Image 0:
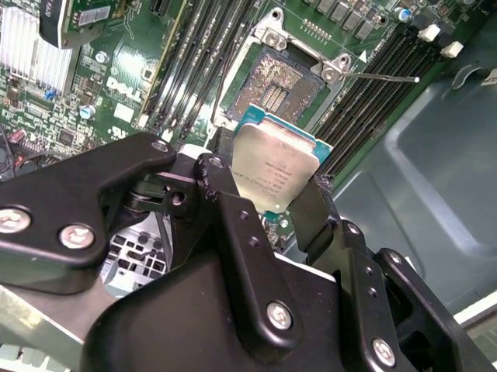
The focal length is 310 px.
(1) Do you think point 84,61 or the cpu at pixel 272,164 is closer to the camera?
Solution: the cpu at pixel 272,164
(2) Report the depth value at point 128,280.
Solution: about 231 mm
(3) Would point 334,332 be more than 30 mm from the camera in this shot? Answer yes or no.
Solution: yes
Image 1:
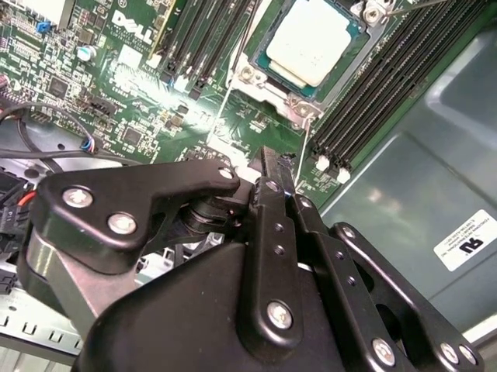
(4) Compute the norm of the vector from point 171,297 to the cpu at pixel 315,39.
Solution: about 181 mm
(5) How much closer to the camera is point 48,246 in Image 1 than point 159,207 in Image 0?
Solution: 36 mm
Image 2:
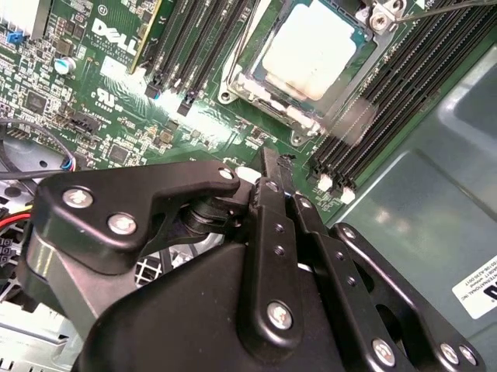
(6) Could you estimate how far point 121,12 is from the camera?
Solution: about 170 mm
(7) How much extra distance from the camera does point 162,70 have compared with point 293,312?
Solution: about 114 mm
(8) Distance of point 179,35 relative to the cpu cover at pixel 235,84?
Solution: about 41 mm
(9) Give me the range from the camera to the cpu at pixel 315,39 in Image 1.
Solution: about 191 mm
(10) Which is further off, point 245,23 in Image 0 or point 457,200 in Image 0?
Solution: point 245,23 in Image 0
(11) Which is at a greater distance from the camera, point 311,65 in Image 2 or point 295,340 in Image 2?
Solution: point 311,65 in Image 2
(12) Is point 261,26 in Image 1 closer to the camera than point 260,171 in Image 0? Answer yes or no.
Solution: no
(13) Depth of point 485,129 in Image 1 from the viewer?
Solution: about 164 mm
